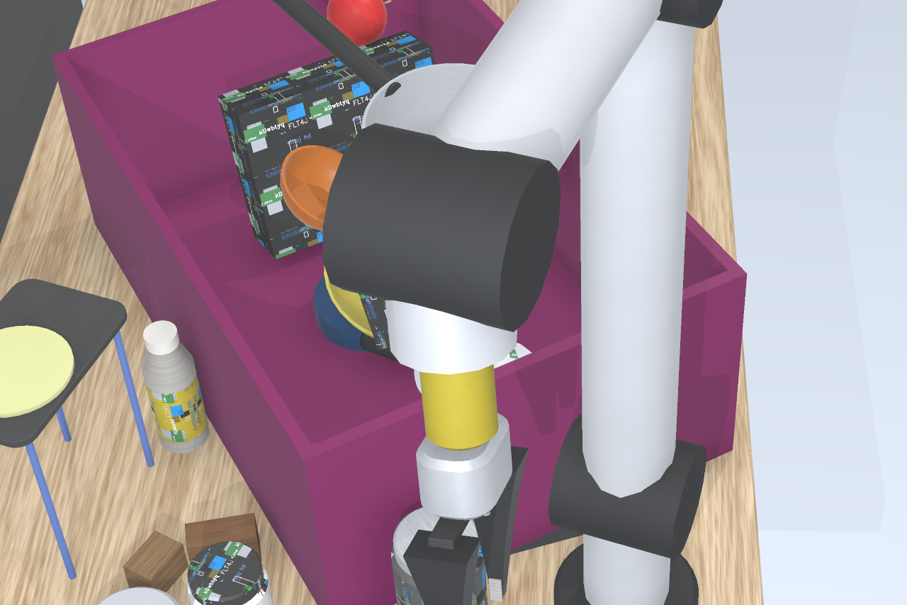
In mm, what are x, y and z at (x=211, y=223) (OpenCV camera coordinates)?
(-254, -83, 1890)

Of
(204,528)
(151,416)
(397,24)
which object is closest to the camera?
(204,528)

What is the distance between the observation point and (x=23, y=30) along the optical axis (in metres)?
2.317

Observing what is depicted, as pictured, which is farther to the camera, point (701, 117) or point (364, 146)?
point (701, 117)

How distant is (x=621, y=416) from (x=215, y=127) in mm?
750

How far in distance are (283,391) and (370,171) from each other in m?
0.813

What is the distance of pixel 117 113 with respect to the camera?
1817mm

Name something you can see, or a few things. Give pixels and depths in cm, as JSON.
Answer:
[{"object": "bottle", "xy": [173, 389], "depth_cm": 160.7}]

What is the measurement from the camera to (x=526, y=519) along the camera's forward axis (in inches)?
60.82

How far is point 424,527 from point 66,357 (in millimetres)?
331

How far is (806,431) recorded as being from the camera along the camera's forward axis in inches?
108.54

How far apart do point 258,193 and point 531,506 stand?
1.494 feet

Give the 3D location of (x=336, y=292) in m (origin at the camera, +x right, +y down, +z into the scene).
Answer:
(-0.111, -0.009, 1.700)

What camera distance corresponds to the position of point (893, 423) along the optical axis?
2759 mm

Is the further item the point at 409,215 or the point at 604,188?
the point at 604,188

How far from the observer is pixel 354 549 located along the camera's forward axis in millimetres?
1456

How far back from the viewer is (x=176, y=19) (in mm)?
1783

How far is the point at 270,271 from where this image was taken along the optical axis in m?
1.832
